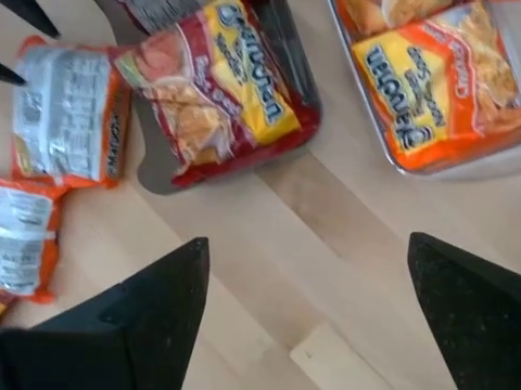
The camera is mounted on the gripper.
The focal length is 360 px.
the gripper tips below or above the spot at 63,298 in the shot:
above
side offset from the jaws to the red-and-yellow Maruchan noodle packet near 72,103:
left 19 centimetres
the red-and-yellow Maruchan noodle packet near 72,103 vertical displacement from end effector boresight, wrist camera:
up 2 centimetres
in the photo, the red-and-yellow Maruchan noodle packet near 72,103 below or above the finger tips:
above
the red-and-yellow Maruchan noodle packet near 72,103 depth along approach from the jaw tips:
22 centimetres
